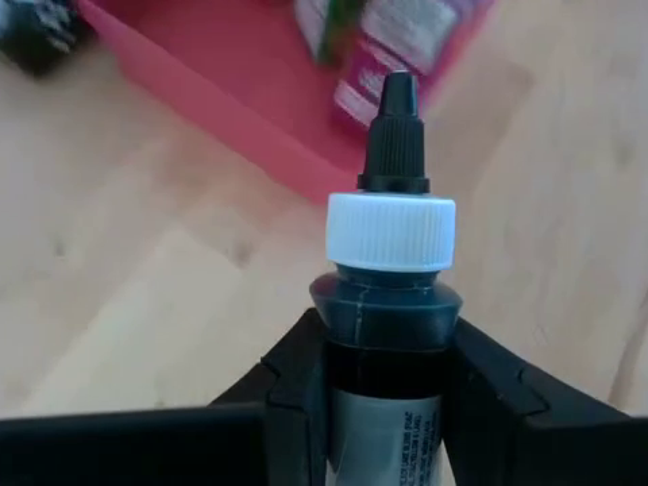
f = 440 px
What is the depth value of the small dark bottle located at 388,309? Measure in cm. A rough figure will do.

Around 8 centimetres.

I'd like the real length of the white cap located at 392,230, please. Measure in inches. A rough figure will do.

About 1 inch, I think.

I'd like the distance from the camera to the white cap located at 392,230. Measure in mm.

I'd say 81 millimetres.

